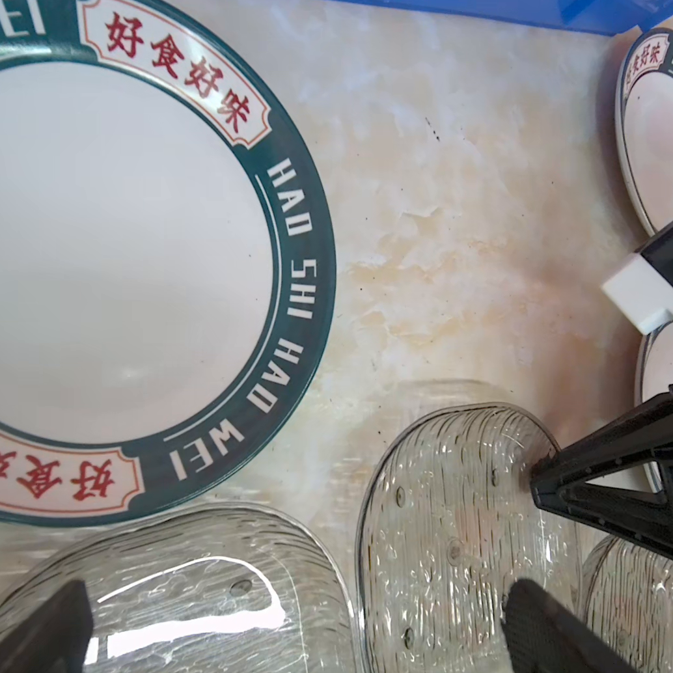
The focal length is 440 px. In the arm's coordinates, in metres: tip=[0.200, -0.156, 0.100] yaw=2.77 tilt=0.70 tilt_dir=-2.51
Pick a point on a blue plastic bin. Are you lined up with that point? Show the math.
Blue plastic bin: at (606, 2)
Spot straight below the gripper: (202, 510)
Error right in the picture ≈ 0.246 m
Error up in the picture ≈ 0.280 m
Picture right, in the arm's axes = (cos(yaw), sin(yaw)) = (cos(2.77), sin(2.77)) = (-0.932, 0.363)
Picture up, in the arm's axes = (-sin(yaw), cos(yaw)) = (-0.363, -0.932)
Move = error right · picture right + error up · picture up = 0.246 · (-0.932, 0.363) + 0.280 · (-0.363, -0.932) = (-0.331, -0.172) m
Goal = tip + move = (0.200, -0.156) + (-0.331, -0.172) = (-0.131, -0.328) m
Distance to move = √((-0.331)² + (-0.172)²) = 0.373 m
Lined up (within 0.02 m)? 0.373 ≥ 0.02, so no
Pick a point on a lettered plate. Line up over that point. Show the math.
Lettered plate: at (34, 248)
Spot straight below the gripper: (202, 510)
Error right in the picture ≈ -0.062 m
Error up in the picture ≈ 0.091 m
Picture right, in the arm's axes = (cos(yaw), sin(yaw)) = (cos(2.77), sin(2.77)) = (-0.932, 0.363)
Picture up, in the arm's axes = (-sin(yaw), cos(yaw)) = (-0.363, -0.932)
Move = error right · picture right + error up · picture up = -0.062 · (-0.932, 0.363) + 0.091 · (-0.363, -0.932) = (0.025, -0.107) m
Goal = tip + move = (0.200, -0.156) + (0.025, -0.107) = (0.225, -0.263) m
Distance to move = √(0.025² + (-0.107)²) = 0.110 m
Lined up before moving (within 0.02 m)? 0.110 ≥ 0.02, so no
